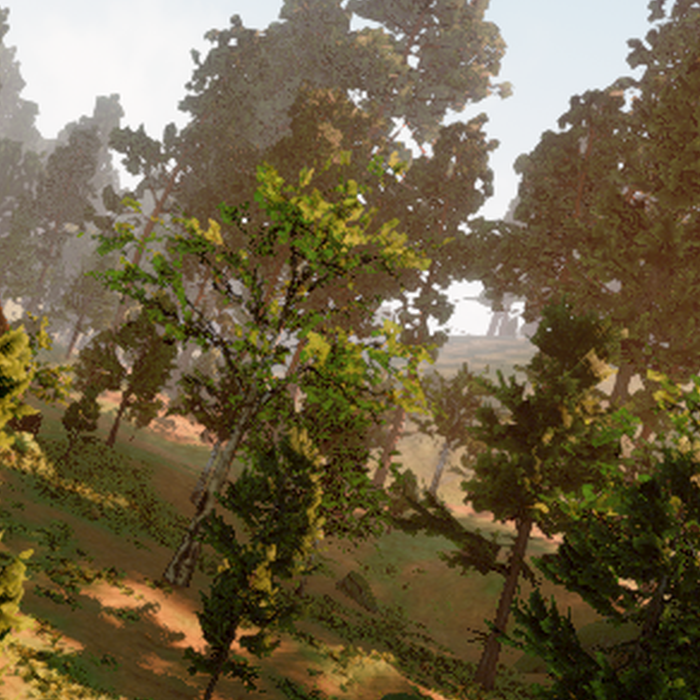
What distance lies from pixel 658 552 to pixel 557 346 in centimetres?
1585

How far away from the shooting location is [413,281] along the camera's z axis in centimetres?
6371

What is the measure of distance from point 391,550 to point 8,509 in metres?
22.2

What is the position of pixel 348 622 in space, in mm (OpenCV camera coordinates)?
(-356, 9589, 28844)

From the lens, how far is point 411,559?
39972 mm

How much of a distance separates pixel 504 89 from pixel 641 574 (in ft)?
230

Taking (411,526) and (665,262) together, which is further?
(665,262)

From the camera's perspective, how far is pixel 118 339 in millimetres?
39001

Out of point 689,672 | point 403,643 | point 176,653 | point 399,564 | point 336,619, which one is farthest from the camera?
point 399,564

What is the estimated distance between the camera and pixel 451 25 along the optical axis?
258ft

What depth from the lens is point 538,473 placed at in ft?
89.1

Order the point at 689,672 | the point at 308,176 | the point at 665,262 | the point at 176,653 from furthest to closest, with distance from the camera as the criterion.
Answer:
the point at 665,262 > the point at 308,176 > the point at 176,653 > the point at 689,672

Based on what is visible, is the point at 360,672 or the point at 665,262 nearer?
the point at 360,672

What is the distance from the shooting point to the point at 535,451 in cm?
2726

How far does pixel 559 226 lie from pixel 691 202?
812cm

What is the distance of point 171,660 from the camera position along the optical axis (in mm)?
18626

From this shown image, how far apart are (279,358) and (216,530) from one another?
702 cm

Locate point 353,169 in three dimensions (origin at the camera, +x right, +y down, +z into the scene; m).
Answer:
(-0.09, -14.11, 59.75)

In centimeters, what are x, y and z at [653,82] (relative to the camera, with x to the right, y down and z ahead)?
(2033, -1889, 5788)

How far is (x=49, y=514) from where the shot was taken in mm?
24748

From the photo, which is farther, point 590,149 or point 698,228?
point 590,149

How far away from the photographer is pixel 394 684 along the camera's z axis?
22345 millimetres

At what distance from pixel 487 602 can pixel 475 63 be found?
56.2 metres
